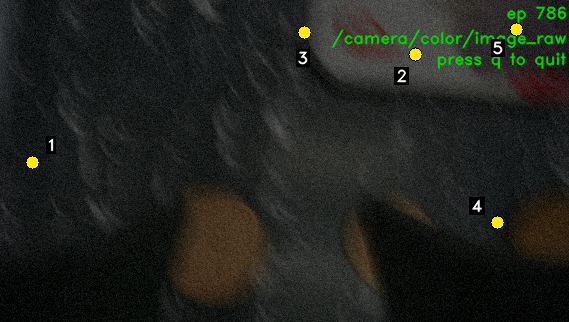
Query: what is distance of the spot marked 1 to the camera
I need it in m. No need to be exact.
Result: 0.26
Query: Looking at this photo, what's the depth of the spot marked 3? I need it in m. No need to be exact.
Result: 0.29
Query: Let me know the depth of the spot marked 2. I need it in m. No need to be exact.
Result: 0.30
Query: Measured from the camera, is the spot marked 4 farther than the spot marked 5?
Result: yes
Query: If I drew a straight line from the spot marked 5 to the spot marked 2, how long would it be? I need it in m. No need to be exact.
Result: 0.08
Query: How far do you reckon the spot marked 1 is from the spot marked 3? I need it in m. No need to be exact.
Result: 0.29
